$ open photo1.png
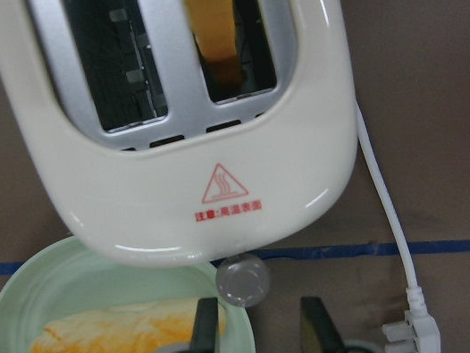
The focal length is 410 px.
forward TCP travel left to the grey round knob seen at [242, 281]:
2.2 centimeters
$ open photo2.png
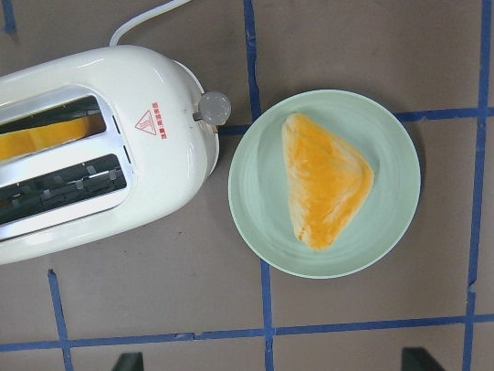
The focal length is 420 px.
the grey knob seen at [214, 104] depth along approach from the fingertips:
16.3 centimeters
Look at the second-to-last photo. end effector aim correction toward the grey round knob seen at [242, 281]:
left: 0.6 centimeters, up: 0.9 centimeters
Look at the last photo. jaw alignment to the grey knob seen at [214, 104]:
left: 3.0 centimeters, up: 11.9 centimeters
